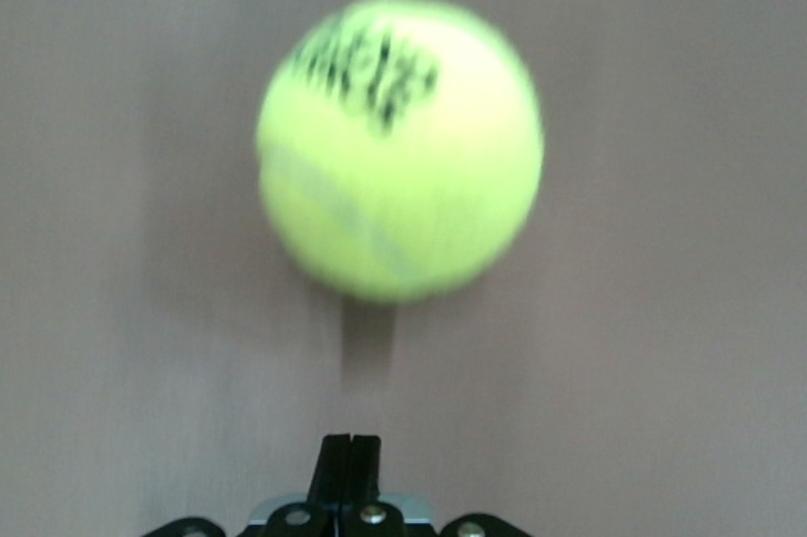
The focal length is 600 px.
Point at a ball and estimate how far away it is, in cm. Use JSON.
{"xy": [400, 136], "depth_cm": 11.9}
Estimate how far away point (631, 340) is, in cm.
20.0
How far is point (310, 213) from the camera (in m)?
0.13
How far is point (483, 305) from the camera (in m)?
0.19
